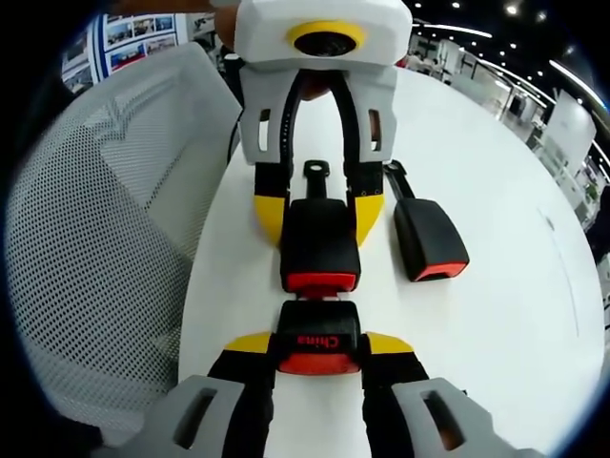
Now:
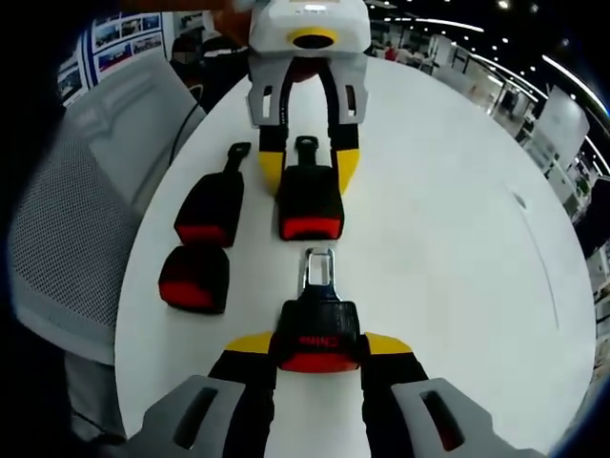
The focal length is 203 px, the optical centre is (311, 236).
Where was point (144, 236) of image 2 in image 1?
[205, 272]
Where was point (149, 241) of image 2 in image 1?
[216, 281]
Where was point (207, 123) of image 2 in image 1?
hidden
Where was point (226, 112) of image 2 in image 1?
hidden
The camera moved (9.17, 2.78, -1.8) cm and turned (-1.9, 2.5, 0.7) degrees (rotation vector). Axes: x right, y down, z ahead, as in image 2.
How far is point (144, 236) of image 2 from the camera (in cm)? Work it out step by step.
Same point in image 1: (205, 272)
Lens distortion: too large to triangulate
Estimated depth ≈ 17.3 cm
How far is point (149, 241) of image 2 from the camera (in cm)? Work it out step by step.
Same point in image 1: (216, 281)
Lens distortion: too large to triangulate
Estimated depth ≈ 17.0 cm
